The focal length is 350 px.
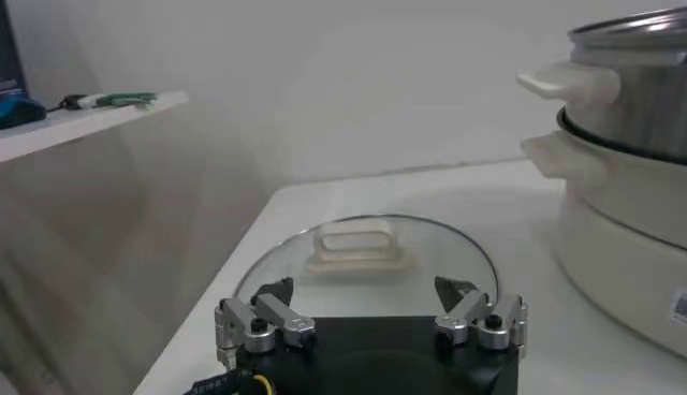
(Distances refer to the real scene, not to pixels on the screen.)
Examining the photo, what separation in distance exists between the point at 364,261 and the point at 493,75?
1.352ft

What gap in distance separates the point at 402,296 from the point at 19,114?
483 mm

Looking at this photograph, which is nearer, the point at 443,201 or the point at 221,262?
the point at 443,201

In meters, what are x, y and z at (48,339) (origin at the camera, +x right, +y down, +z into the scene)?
(-0.831, 0.386, 0.973)

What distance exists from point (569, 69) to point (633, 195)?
10.3 cm

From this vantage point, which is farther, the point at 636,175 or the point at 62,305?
the point at 62,305

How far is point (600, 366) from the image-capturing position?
0.255 meters

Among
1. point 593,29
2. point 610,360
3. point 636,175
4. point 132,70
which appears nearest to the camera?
point 636,175

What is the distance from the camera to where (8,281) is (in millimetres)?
890

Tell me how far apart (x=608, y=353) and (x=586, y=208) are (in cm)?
11.1

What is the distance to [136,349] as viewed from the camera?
0.956 meters

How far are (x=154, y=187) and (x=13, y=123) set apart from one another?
1.107 ft

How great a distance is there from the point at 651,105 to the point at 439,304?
0.736 feet

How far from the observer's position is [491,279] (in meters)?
0.357

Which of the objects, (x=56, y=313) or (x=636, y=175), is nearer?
(x=636, y=175)

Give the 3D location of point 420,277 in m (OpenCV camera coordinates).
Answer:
(0.079, 0.082, 0.379)

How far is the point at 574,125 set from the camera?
0.286 m

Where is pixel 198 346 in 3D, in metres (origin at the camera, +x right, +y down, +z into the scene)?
(-0.145, 0.141, 0.341)

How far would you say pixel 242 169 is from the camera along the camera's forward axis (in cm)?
69.8

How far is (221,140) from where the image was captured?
2.221ft

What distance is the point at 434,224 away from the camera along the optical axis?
1.533ft

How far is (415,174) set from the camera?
0.646m

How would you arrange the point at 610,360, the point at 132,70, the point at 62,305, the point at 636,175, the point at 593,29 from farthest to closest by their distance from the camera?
the point at 62,305
the point at 132,70
the point at 593,29
the point at 610,360
the point at 636,175
